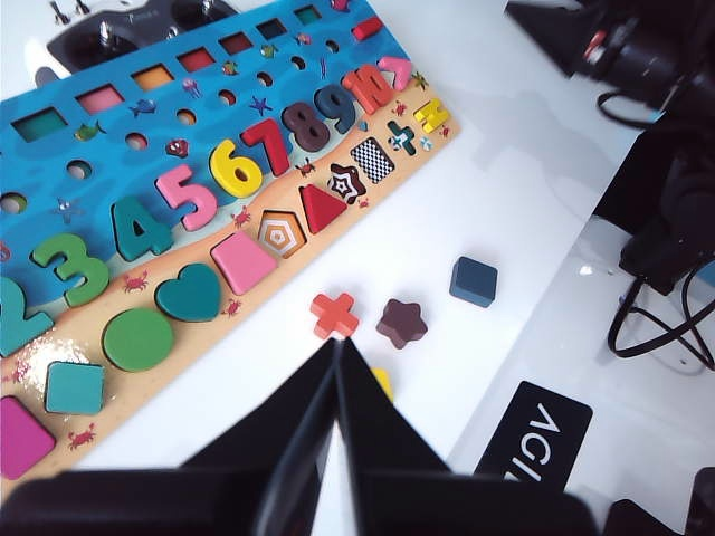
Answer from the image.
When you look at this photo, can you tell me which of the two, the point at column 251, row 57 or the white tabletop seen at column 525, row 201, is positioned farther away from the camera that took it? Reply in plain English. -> The white tabletop seen at column 525, row 201, by depth.
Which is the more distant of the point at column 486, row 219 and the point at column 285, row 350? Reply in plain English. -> The point at column 486, row 219 is the more distant one.
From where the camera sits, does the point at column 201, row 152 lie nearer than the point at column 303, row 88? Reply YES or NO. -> YES
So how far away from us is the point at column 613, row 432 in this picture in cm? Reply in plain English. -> It's roughly 40.6 centimetres from the lens.
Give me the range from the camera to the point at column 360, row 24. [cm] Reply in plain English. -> About 48.5 centimetres.
